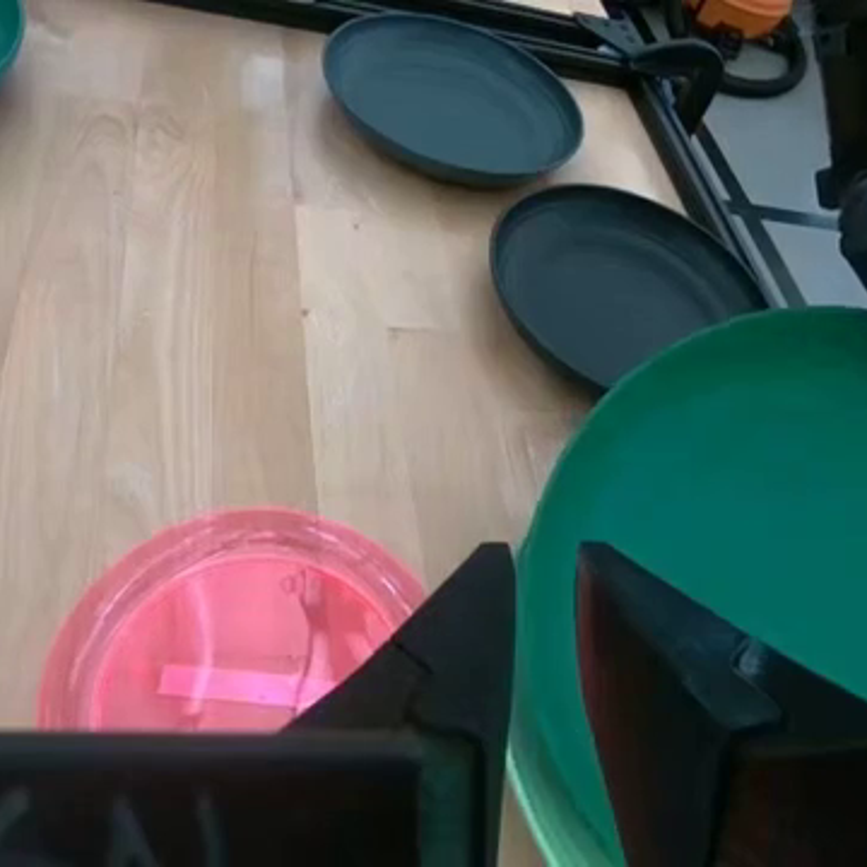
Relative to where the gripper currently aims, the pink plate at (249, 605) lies 10.0 centimeters left and 12.2 centimeters down.
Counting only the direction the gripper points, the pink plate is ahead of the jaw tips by 18.0 centimeters.
